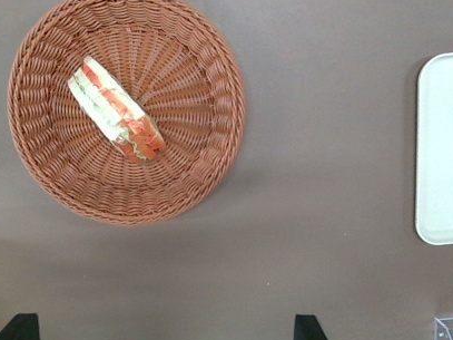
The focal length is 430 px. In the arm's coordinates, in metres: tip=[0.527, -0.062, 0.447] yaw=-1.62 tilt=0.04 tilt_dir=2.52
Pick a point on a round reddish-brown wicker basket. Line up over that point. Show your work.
Round reddish-brown wicker basket: pixel (210, 161)
Going straight down, the gripper lands at: (198, 158)
Offset right in the image ≈ 0.017 m
Offset up in the image ≈ -0.001 m
Image right, in the arm's axes = (cos(yaw), sin(yaw)) = (cos(-1.62), sin(-1.62)) = (-0.049, -0.999)
Image up, in the arm's axes = (-sin(yaw), cos(yaw)) = (0.999, -0.049)
Move = offset right × image right + offset up × image up = 0.017 × (-0.049, -0.999) + (-0.001) × (0.999, -0.049) = (-0.002, -0.017) m
Goal = tip + move = (0.527, -0.062) + (-0.002, -0.017) = (0.525, -0.079) m
Length of the move = √((-0.002)² + (-0.017)²) = 0.017 m
Lined up already (within 0.02 m)? 0.017 < 0.02, so yes
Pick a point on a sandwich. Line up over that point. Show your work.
Sandwich: pixel (115, 109)
Going straight down, the gripper lands at: (198, 158)
Offset right in the image ≈ -0.087 m
Offset up in the image ≈ 0.068 m
Image right, in the arm's axes = (cos(yaw), sin(yaw)) = (cos(-1.62), sin(-1.62)) = (-0.049, -0.999)
Image up, in the arm's axes = (-sin(yaw), cos(yaw)) = (0.999, -0.049)
Move = offset right × image right + offset up × image up = -0.087 × (-0.049, -0.999) + 0.068 × (0.999, -0.049) = (0.072, 0.084) m
Goal = tip + move = (0.527, -0.062) + (0.072, 0.084) = (0.599, 0.022) m
Length of the move = √(0.072² + 0.084²) = 0.111 m
Lined up already (within 0.02 m)? 0.111 ≥ 0.02, so no
